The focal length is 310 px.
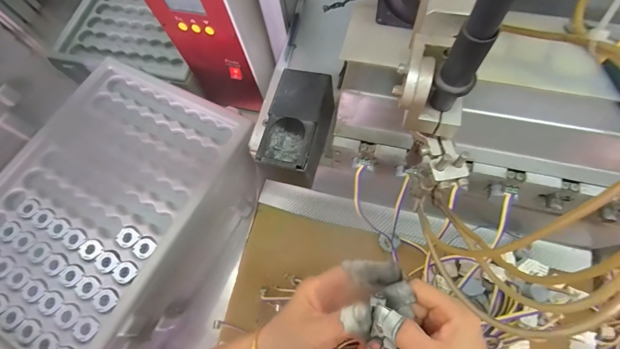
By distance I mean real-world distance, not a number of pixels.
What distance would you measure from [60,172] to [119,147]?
0.298 feet

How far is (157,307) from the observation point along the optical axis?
1.333ft

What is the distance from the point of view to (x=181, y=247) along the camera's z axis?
40.2 centimetres

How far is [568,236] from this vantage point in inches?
16.35

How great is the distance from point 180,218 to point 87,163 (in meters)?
0.182

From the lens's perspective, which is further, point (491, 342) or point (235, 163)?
point (235, 163)

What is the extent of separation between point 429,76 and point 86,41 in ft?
2.391

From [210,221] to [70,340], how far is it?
0.202m

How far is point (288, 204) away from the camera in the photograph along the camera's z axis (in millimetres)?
464

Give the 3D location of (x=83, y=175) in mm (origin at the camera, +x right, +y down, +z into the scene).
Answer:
(-325, 1, 444)

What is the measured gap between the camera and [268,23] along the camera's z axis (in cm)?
43.6

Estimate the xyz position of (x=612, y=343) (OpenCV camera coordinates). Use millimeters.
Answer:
(371, 207, 379)

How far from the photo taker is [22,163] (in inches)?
17.74

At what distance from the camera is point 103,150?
0.454m

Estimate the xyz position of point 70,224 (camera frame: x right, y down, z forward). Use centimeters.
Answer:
(-32.1, 6.7, 41.5)

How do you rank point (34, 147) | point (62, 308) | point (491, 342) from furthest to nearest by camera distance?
1. point (34, 147)
2. point (62, 308)
3. point (491, 342)

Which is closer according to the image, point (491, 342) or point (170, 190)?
point (491, 342)

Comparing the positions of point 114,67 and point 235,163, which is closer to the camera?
point 235,163

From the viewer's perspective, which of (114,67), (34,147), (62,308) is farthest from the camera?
(114,67)

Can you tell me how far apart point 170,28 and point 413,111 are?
399 mm

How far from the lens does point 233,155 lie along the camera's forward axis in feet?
1.385

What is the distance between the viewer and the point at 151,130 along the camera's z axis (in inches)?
18.35

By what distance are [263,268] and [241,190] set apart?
0.388ft
